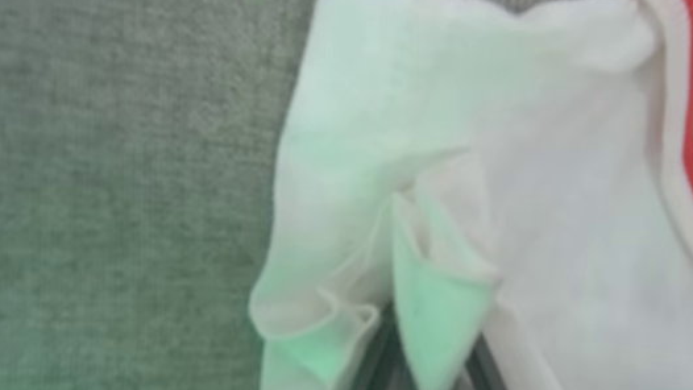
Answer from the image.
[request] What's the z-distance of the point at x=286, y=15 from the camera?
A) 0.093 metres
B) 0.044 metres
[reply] A
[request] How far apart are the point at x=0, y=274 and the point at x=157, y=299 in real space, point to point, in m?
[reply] 0.019 metres.
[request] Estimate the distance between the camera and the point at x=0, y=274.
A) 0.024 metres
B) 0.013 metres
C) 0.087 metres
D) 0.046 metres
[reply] C
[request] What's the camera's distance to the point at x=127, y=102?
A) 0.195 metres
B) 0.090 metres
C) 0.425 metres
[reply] B
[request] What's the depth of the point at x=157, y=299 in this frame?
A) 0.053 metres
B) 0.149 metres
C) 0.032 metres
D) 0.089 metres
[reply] D
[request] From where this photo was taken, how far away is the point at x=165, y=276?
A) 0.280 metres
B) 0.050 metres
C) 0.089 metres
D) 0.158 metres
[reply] C
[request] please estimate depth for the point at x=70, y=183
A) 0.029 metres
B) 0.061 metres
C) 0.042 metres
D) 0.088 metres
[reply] D
